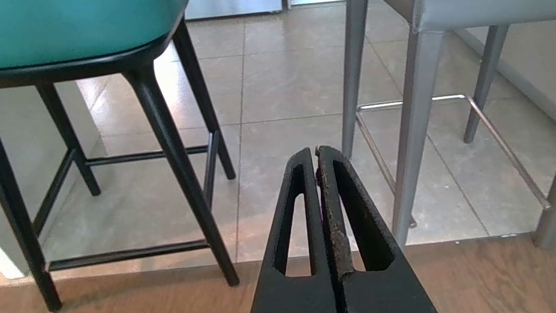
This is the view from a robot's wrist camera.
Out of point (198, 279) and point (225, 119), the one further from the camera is point (225, 119).
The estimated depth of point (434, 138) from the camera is 1246mm.
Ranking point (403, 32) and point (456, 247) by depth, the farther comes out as point (403, 32).
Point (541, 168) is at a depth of 1084mm.
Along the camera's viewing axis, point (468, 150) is 1184mm out.
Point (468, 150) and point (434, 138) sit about 111mm from each other.
